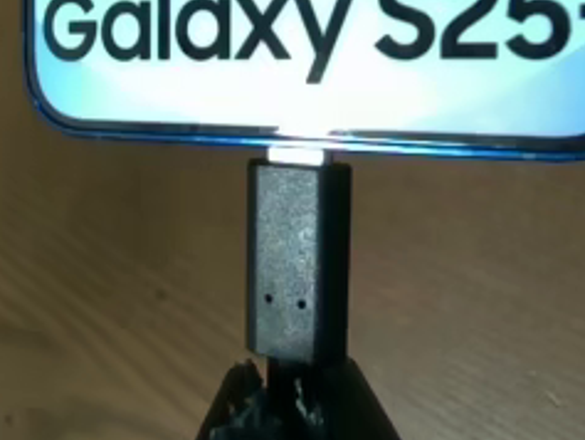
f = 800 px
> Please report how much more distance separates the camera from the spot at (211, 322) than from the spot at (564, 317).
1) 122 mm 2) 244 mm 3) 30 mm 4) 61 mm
4
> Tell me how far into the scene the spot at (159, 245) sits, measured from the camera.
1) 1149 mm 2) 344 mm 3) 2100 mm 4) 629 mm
2
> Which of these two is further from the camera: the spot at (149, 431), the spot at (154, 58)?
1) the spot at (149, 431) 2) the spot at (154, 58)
1
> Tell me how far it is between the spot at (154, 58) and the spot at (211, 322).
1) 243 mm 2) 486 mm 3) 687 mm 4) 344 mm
1
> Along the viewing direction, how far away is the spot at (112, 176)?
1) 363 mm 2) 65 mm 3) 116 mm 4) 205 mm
1
